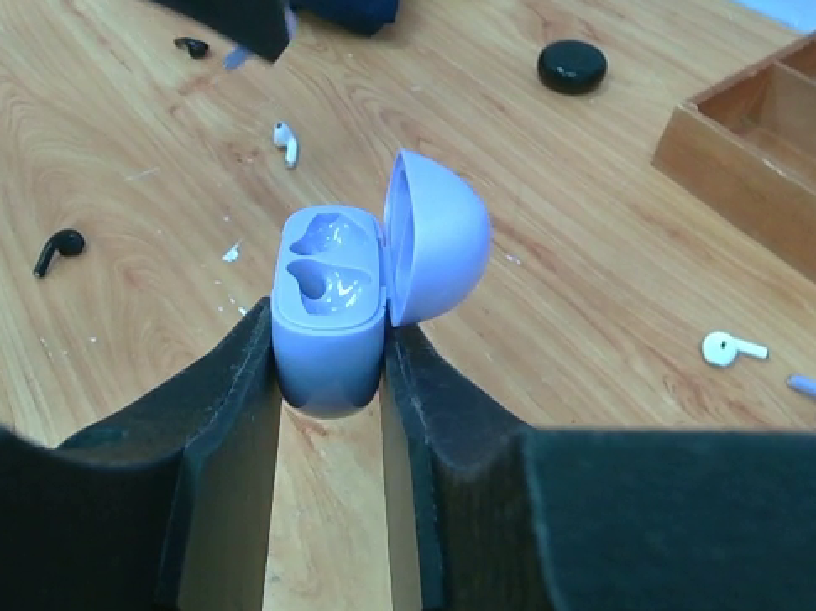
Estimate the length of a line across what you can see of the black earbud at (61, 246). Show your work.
Physical span ≈ 2.8 cm
Edges: (35, 263), (81, 235)
Span in the image = √((81 - 35)² + (263 - 235)²) = 54 px
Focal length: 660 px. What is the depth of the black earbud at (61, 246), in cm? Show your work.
Distance from the camera = focal length × physical span / span in the image = 660 × 2.8 / 54 = 34.2 cm
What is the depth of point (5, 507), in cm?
3.7
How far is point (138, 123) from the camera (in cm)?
45.1
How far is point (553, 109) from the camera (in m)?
0.456
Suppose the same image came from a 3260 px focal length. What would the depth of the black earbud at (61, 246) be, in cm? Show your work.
Distance from the camera = focal length × physical span / span in the image = 3260 × 2.8 / 54 = 169.0 cm
